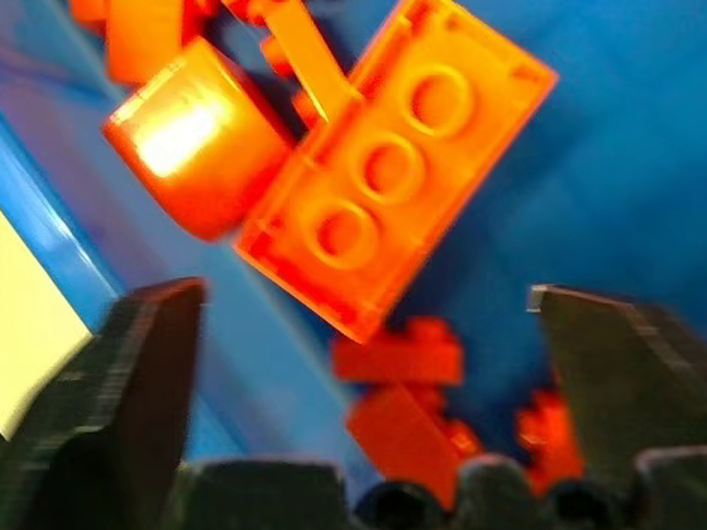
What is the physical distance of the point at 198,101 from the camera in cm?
12.2

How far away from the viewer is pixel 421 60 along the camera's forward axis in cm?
11.1

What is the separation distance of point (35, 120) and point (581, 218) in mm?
119

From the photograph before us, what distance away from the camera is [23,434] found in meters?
0.060

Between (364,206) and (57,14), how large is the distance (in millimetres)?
90

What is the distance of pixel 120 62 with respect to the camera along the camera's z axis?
13.5 centimetres

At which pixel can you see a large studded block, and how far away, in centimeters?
[400, 156], 11.2 centimeters

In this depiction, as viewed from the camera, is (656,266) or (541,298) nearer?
(541,298)

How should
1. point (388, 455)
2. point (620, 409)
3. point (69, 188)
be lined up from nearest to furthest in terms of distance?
point (620, 409) < point (69, 188) < point (388, 455)

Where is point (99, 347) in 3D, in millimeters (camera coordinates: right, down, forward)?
(-31, 10, 71)

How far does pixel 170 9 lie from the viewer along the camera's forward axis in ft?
0.441

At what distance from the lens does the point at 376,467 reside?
0.448 feet

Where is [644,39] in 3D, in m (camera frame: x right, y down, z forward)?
(0.068, -0.052, 0.142)

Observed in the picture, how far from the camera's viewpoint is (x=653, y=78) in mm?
142

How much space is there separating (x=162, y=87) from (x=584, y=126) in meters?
0.097

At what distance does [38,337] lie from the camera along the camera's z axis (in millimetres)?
178

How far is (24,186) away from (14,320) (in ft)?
0.328

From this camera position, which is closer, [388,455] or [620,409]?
[620,409]
